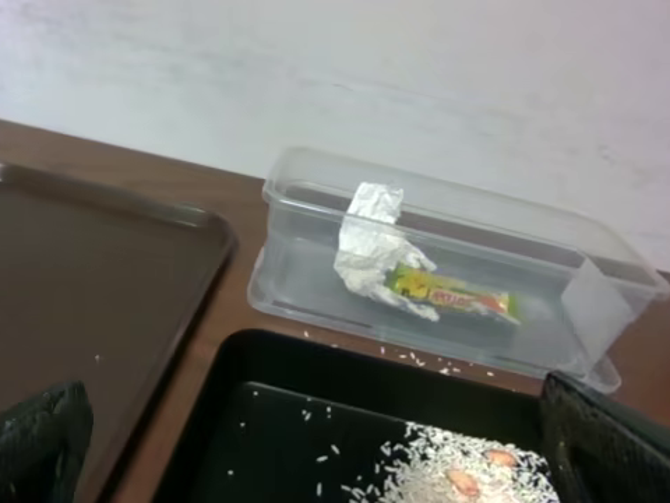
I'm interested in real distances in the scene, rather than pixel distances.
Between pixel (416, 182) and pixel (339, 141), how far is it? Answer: 6.8 inches.
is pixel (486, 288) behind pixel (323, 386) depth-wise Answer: Yes.
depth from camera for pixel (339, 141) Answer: 23.2 inches.
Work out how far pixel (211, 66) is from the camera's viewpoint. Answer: 21.7 inches.
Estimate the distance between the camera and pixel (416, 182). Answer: 17.8 inches.
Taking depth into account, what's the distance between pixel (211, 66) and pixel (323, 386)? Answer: 16.8 inches.
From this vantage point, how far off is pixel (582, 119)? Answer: 22.1 inches.
